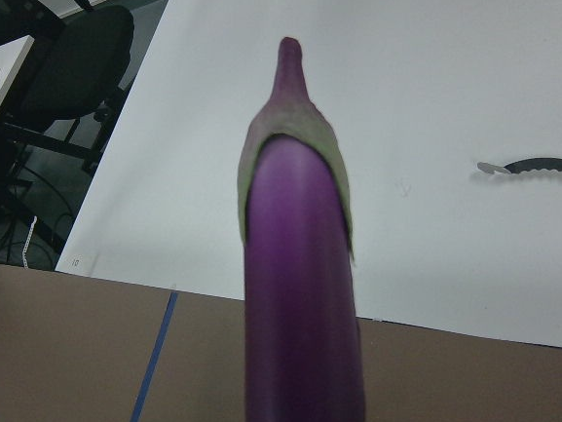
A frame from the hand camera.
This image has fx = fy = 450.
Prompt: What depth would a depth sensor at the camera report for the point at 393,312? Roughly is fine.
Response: 47cm

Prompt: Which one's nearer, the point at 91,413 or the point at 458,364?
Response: The point at 458,364

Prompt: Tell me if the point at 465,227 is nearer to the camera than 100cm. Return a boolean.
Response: True

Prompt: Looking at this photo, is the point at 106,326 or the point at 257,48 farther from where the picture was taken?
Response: The point at 257,48

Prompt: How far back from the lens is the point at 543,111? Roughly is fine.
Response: 48cm

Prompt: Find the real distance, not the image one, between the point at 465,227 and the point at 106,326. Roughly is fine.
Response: 41cm

